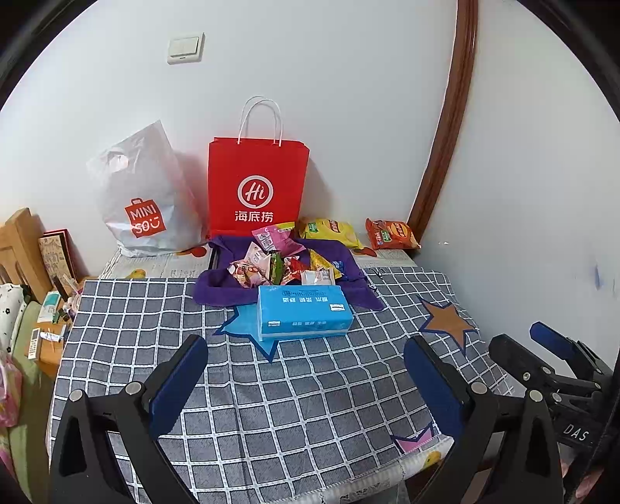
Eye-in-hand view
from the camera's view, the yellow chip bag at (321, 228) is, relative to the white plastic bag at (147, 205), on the right.
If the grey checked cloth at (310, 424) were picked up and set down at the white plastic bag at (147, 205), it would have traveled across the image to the left.
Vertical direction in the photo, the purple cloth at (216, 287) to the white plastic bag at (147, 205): up.
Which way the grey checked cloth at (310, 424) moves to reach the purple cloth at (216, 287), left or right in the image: left.
